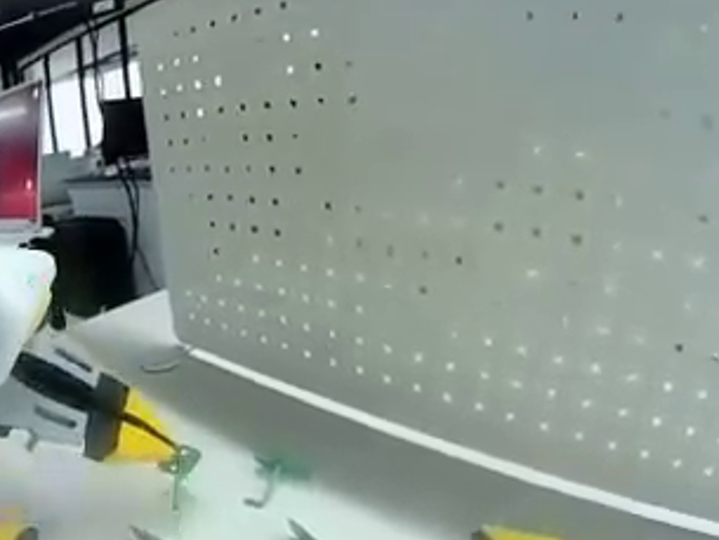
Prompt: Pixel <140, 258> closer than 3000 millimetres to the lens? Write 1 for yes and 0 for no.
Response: 1

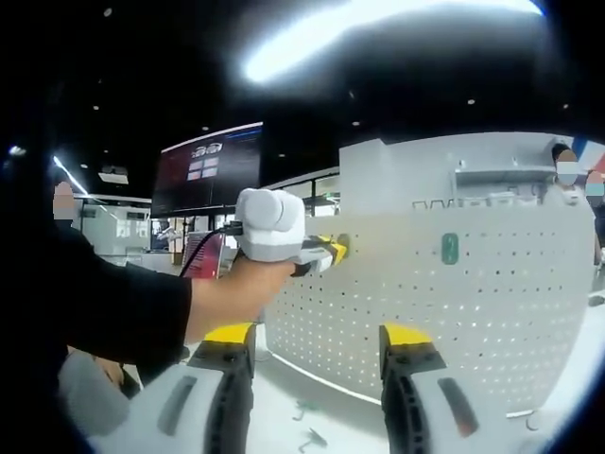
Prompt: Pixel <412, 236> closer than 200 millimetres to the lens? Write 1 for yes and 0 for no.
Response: 0

